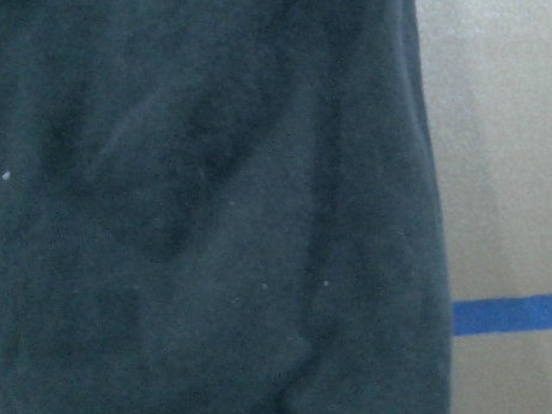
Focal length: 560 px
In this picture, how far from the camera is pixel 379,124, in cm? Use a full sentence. Pixel 379,124 is at a depth of 15.2 centimetres.
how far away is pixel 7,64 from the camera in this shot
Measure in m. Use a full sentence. Measured from the camera, pixel 7,64 is 0.168 metres away.
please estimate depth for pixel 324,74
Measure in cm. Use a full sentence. Relative to the camera, pixel 324,74 sits at a depth of 15.7 centimetres.
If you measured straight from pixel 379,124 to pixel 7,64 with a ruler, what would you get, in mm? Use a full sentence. Pixel 379,124 and pixel 7,64 are 109 millimetres apart.
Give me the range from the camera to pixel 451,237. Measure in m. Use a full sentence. The distance between the lens and pixel 451,237 is 0.164 metres.
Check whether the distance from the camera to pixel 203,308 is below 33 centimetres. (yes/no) yes
